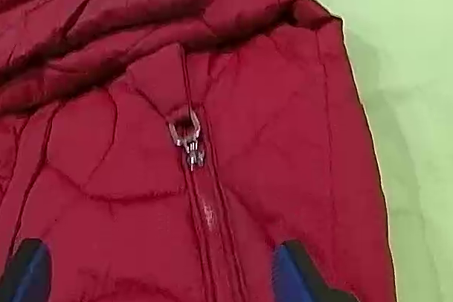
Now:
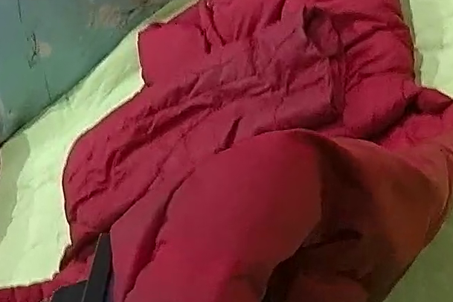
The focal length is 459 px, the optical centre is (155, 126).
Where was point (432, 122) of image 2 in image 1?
[306, 35]
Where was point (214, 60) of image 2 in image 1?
out of view
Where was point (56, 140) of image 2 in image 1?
out of view
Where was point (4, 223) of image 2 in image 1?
out of view
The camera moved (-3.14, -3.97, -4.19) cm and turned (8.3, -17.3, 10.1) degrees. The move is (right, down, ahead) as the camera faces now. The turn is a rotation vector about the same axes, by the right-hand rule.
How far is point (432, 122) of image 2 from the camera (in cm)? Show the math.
In image 1: (306, 35)
Lens distortion: too large to triangulate
Estimated depth ≈ 27.4 cm
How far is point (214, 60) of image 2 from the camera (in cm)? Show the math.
In image 1: out of view, so can't triangulate
Estimated depth ≈ 44.8 cm
